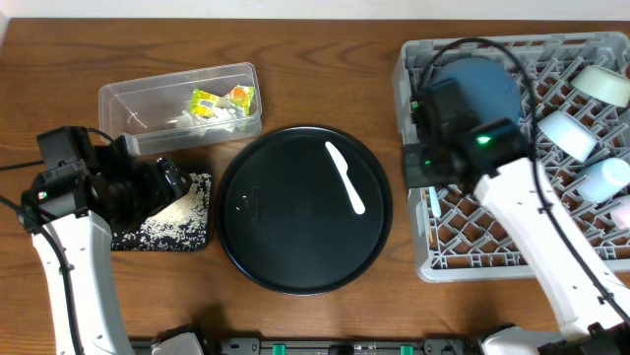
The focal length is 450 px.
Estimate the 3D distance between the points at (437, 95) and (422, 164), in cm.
12.8
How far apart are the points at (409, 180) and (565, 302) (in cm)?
28.5
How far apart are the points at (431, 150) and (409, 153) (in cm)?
5.0
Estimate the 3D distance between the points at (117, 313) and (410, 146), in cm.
44.5
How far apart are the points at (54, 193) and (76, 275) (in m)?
0.102
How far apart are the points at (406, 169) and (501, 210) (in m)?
0.207
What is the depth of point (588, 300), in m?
0.409
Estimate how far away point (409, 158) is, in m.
0.670
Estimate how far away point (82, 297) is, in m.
0.426
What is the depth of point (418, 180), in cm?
66.8
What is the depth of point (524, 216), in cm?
45.2
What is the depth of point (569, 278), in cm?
42.0
